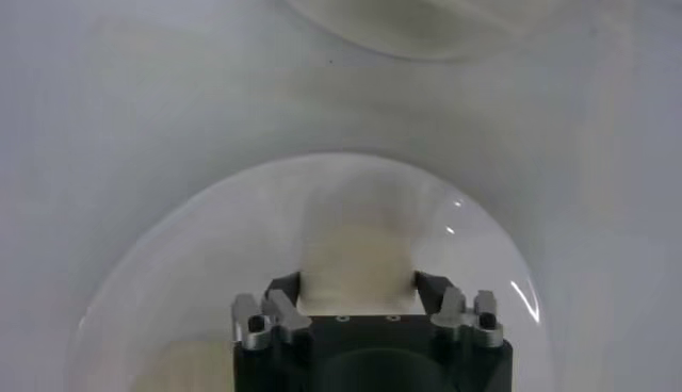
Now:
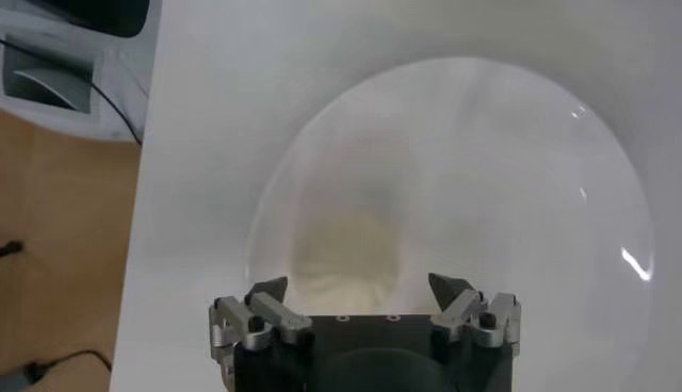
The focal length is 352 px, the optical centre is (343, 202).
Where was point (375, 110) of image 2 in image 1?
[221, 217]
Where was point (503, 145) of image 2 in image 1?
[383, 238]
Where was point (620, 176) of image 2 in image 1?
[508, 265]
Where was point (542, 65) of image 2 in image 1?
[422, 145]
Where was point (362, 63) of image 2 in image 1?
[212, 155]
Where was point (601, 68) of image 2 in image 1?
[483, 145]
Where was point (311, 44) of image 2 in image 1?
[145, 136]
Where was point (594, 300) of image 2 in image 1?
out of view
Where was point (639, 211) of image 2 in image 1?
[530, 301]
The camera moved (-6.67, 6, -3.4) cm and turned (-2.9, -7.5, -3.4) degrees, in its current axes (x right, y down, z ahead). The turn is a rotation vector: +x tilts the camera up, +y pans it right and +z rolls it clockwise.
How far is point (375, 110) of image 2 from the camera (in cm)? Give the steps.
In image 1: (221, 217)
Lens distortion: small
Without the rotation = (221, 217) rotated by (2.9, 7.5, 3.4) degrees = (271, 193)
Parallax in x = 271 − 375 = -104 px
Pixels from centre = 271 − 343 = -72 px
Depth = (focal length × move right − pixels from centre × move ahead) ÷ parallax = (352 × (-6.67) − (-72) × (-3.4)) ÷ (-104) = (-2347.84 − 244.8) ÷ (-104) = -2592.64 ÷ (-104) = 24.9 cm
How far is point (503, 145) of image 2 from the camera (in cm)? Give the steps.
In image 1: (383, 238)
Lens distortion: small
Without the rotation = (383, 238) rotated by (2.9, 7.5, 3.4) degrees = (429, 224)
Parallax in y = 224 − 145 = 79 px
Pixels from centre = 224 − 202 = 22 px
Depth = (focal length × move down − pixels from centre × move ahead) ÷ parallax = (352 × 6 − 22 × (-3.4)) ÷ 79 = (2112 − (-74.8)) ÷ 79 = 2186.8 ÷ 79 = 27.7 cm
